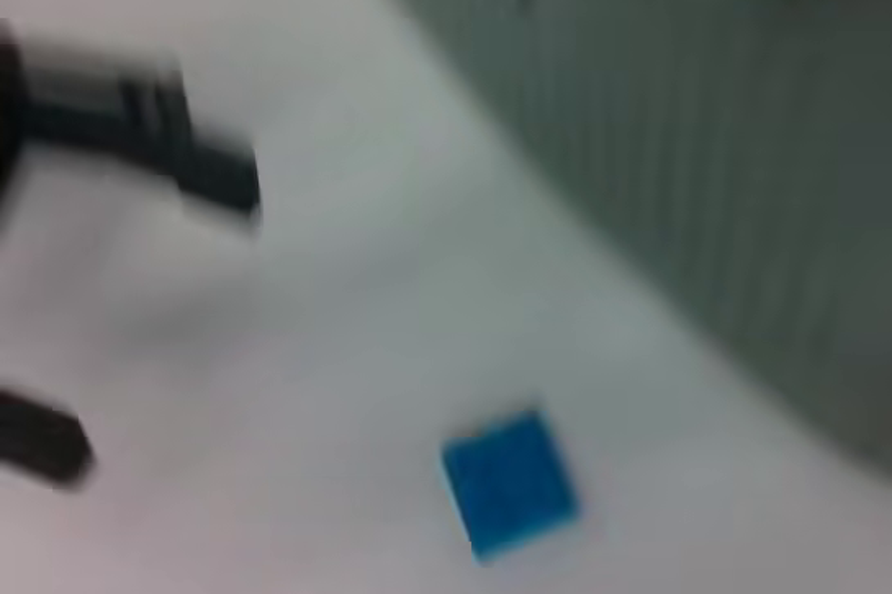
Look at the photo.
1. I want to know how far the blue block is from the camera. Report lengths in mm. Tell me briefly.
Roughly 275 mm.
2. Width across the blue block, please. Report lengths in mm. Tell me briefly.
My estimate is 30 mm.
